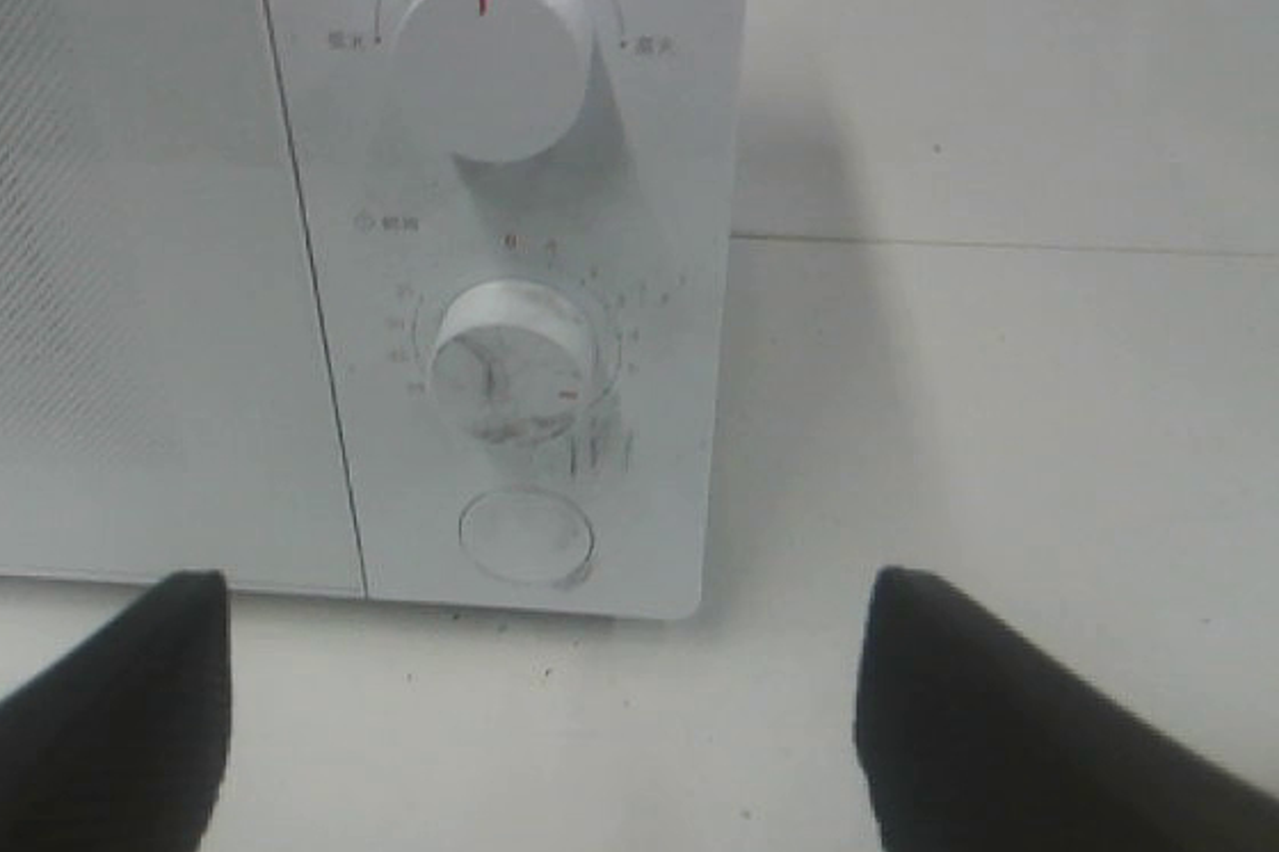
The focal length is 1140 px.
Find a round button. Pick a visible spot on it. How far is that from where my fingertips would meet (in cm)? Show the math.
Where the fingertips would meet: at (549, 653), depth ≈ 12.0 cm
Round button: at (531, 537), depth ≈ 30.2 cm
Ahead = object depth − fingertip depth = 30.2 − 12.0 = 18.2 cm
Right of the fingertips ≈ -0.5 cm
Down from the fingertips ≈ 1.7 cm
Total distance = √(ahead² + right² + down²) = √(18.2² + (-0.5)² + 1.7²) = 18.3 cm
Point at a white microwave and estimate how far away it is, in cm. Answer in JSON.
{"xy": [277, 193], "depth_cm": 24.9}
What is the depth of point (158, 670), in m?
0.10
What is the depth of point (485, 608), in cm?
34.4
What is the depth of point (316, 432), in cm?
28.9
